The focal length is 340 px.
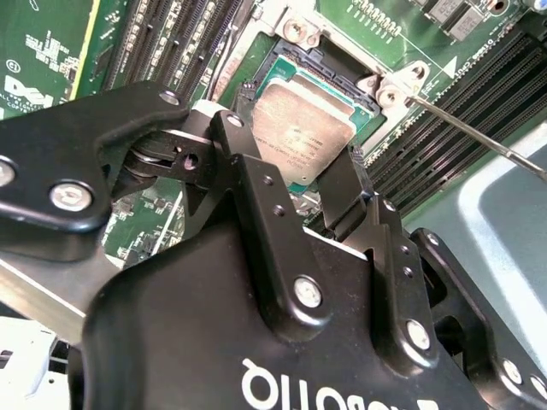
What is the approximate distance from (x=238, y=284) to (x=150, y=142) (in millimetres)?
57

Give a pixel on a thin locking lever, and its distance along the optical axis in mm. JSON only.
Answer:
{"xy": [479, 137], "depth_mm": 105}

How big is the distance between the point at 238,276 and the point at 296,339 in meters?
0.02

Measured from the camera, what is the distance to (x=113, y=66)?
13.0 cm

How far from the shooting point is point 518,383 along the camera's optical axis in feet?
0.28

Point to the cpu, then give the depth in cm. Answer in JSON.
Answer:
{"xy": [303, 128], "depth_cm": 14.4}

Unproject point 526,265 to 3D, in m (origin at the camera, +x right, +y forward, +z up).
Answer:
(0.101, 0.133, -0.025)

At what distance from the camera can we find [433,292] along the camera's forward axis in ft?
0.37

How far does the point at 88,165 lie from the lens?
0.07m

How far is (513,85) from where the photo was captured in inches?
5.24

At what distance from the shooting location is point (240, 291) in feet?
0.23

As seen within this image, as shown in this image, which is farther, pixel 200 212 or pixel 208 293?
pixel 200 212

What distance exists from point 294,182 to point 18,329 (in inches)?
7.87

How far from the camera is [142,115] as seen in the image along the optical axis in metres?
0.09

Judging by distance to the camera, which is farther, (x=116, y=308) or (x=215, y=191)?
(x=215, y=191)

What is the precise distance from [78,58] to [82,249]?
0.10 metres

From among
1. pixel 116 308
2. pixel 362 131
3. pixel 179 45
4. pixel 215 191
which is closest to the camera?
pixel 116 308

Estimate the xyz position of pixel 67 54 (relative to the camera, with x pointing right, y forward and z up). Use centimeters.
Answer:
(-8.0, 13.1, 5.9)

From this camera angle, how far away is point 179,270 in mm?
65
